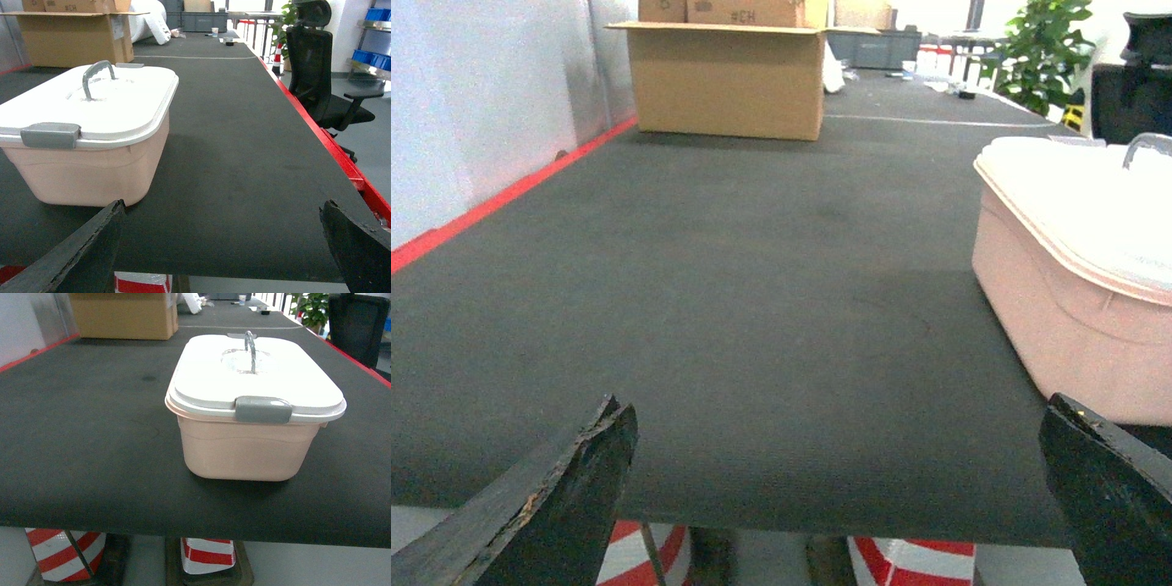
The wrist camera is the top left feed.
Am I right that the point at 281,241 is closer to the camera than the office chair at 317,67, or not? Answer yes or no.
Yes
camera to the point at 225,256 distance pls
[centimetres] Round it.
35 centimetres
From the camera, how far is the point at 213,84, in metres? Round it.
1.01 metres
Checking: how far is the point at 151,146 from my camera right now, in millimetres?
395 millimetres
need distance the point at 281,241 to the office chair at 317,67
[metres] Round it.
1.45 metres
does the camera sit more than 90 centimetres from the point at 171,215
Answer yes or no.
No
